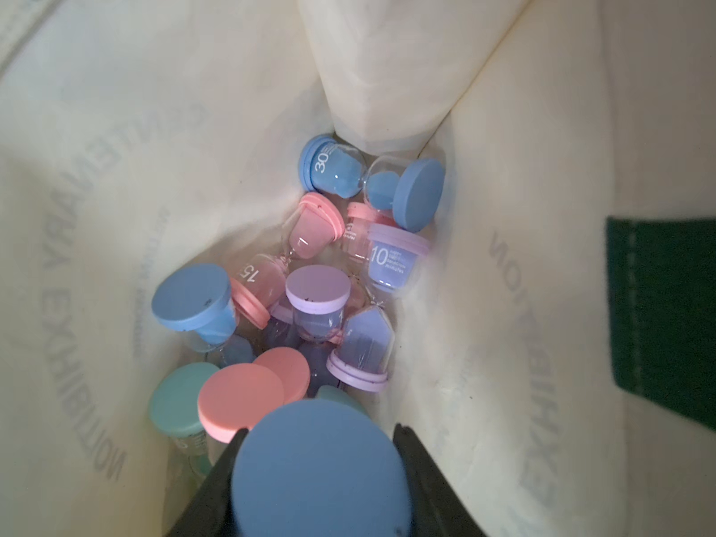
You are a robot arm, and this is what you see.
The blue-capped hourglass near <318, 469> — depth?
7.0 cm
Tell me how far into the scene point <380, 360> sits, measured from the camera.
19.9 cm
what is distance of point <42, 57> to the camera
7.7 cm
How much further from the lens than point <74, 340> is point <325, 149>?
9.8 cm
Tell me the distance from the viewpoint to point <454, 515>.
6.2 cm
